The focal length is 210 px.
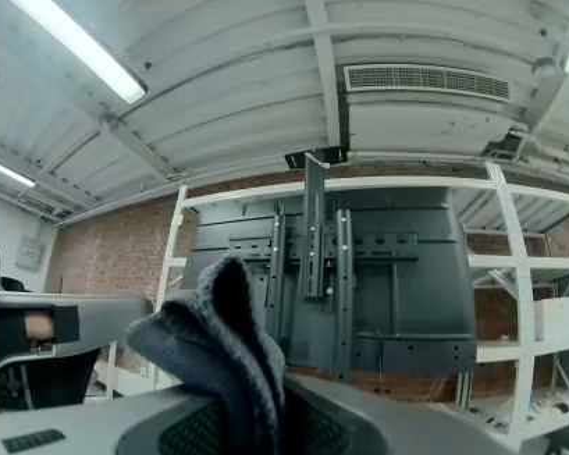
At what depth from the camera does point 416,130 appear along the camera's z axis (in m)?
1.497

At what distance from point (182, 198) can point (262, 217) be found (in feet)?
2.579

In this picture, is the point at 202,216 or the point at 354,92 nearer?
the point at 202,216

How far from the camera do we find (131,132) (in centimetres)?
200.8

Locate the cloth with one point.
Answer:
[223,354]

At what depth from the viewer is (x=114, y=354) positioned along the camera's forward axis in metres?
1.627

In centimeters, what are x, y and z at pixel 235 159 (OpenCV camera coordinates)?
(-56.4, -83.0, 249.8)

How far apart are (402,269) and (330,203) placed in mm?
373

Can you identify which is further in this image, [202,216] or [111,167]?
[111,167]

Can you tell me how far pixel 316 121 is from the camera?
6.429 feet

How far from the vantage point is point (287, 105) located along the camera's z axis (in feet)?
6.002

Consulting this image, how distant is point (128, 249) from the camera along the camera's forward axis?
2.411 metres

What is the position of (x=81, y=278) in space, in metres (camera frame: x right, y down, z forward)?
(-3.449, 0.711, 2.557)

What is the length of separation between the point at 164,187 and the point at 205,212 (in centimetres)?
178.5

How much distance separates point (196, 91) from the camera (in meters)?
1.691

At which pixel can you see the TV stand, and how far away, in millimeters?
(330, 276), 681 millimeters

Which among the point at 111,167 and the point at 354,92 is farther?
the point at 111,167

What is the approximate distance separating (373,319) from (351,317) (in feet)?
0.442

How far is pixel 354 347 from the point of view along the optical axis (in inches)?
22.13
